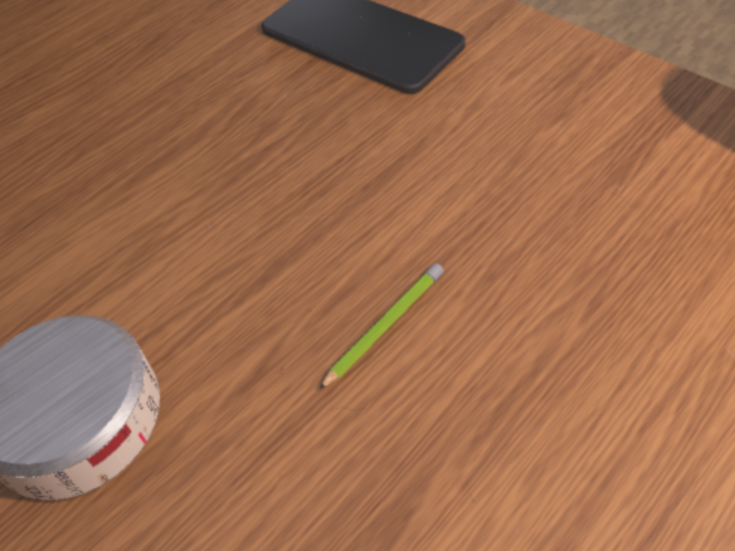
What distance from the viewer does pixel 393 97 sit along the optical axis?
531mm

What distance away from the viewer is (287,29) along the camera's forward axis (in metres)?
0.58

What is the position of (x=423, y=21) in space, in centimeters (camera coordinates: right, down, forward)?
(4.1, -18.7, 56.7)

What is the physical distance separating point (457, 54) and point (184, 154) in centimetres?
20.3

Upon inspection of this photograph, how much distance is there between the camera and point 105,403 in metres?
0.37

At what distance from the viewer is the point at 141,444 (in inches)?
15.15

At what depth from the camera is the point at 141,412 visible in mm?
378

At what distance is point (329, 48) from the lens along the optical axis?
557 millimetres

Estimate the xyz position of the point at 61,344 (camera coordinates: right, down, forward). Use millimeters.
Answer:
(-149, 33, 390)

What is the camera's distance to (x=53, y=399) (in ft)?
1.22

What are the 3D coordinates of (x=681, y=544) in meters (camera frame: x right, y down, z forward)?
(0.133, 0.113, 0.341)

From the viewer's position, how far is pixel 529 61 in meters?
0.54

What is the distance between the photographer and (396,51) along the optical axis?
548mm
